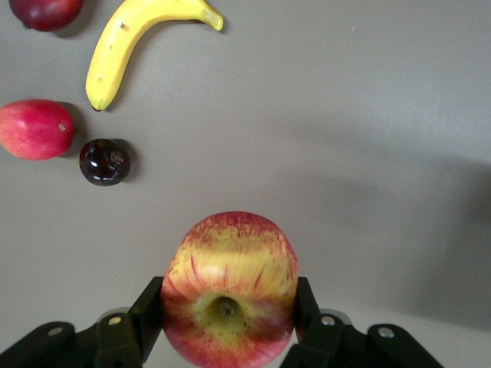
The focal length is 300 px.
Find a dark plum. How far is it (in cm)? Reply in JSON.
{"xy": [105, 162], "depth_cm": 36.0}
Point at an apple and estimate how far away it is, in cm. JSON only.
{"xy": [229, 287], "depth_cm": 12.3}
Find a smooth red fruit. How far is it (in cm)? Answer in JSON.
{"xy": [34, 129], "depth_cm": 33.3}
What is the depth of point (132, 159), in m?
0.409
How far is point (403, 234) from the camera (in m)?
0.441
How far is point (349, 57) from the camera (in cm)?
36.8
